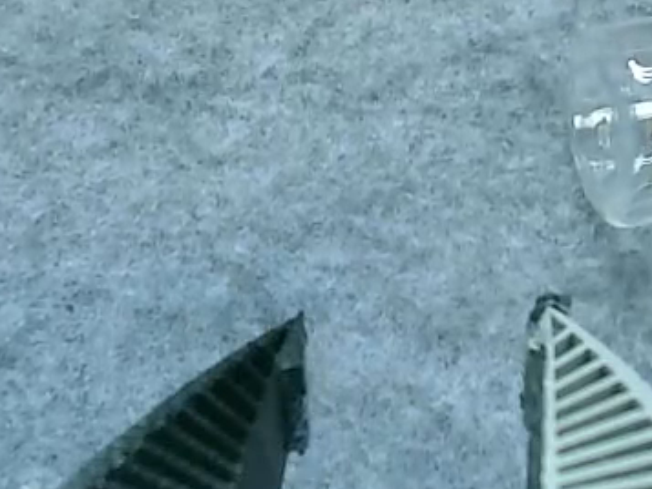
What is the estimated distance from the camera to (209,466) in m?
0.10

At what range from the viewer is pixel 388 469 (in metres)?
0.17

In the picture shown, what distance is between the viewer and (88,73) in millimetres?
197

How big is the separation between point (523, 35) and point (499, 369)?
0.263 ft

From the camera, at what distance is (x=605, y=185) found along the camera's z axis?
186 mm

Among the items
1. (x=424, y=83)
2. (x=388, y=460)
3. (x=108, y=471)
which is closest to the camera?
(x=108, y=471)

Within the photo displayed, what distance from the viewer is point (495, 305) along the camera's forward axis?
18.0cm

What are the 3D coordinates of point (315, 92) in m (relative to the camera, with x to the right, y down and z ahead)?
(-0.003, -0.036, 0.194)

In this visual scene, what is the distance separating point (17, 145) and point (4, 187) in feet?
0.03

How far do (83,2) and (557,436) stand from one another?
0.16 metres

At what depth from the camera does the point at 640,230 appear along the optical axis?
0.601ft

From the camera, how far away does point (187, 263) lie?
0.18 m

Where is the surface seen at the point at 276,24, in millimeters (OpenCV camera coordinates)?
(-12, -53, 199)

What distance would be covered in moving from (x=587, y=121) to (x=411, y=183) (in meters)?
0.04

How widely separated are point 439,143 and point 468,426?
64mm

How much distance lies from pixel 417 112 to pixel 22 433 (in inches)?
4.40

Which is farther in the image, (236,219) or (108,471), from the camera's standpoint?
(236,219)

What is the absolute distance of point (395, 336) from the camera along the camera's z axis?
0.18 meters

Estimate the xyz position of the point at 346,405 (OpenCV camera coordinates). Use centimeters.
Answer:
(0.4, 3.4, 17.6)

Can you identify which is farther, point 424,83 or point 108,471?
point 424,83

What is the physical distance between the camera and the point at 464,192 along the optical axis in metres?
0.19

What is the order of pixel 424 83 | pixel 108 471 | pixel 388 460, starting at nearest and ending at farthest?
pixel 108 471
pixel 388 460
pixel 424 83

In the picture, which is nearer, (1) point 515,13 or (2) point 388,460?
(2) point 388,460
